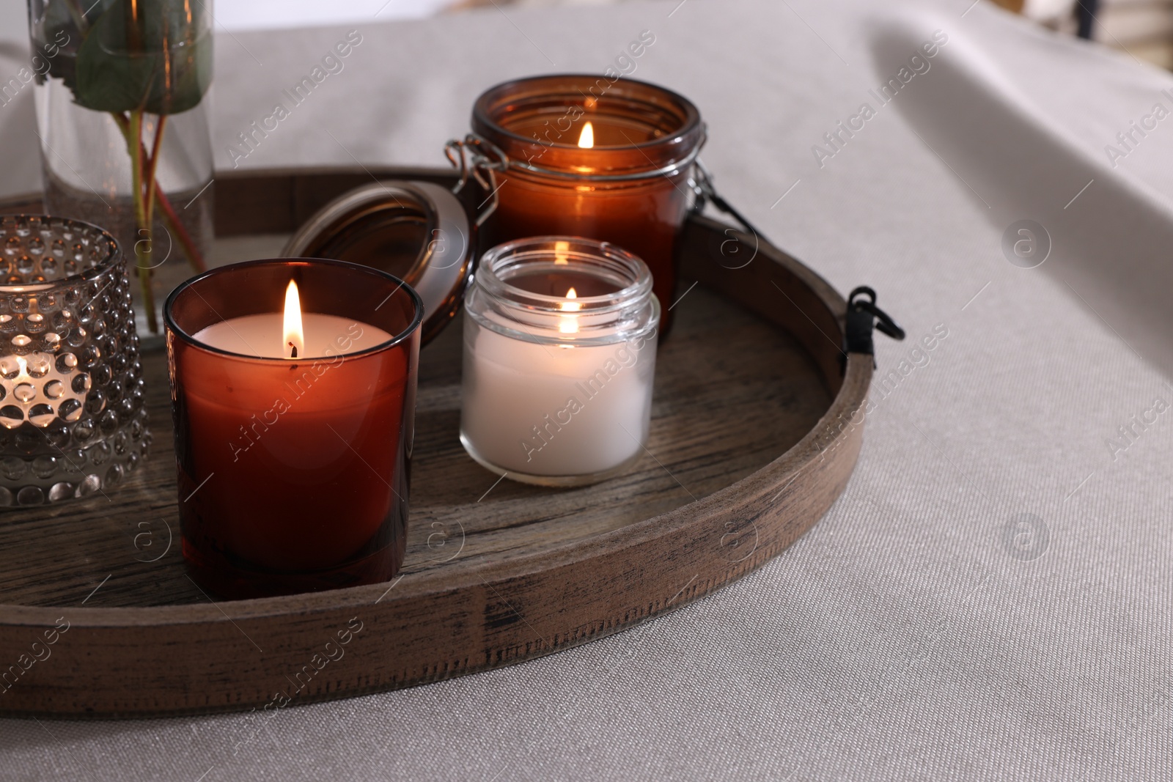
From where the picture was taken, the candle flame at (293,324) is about 52.8 cm away.
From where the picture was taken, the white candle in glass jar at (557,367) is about 58.0 cm away.
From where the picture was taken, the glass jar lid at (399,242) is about 66.4 cm away.
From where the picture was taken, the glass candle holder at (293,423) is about 49.6 cm away.
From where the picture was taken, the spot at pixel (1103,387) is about 71.0 cm away.
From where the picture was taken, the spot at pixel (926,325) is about 75.5 cm away.
